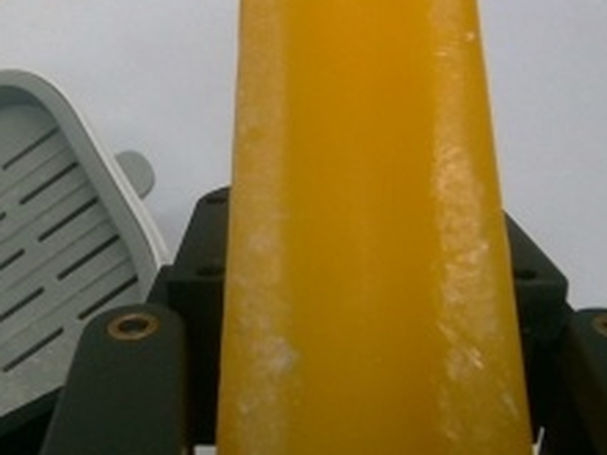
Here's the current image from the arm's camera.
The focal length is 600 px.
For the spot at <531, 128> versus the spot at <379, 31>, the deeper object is the spot at <531, 128>.
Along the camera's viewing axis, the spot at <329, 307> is 3 inches out.
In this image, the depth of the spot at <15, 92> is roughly 8 inches.
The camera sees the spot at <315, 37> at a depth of 3 inches.
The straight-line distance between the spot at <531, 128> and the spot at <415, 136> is 8 inches.
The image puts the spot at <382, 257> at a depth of 3 inches.
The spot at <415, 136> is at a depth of 3 inches.
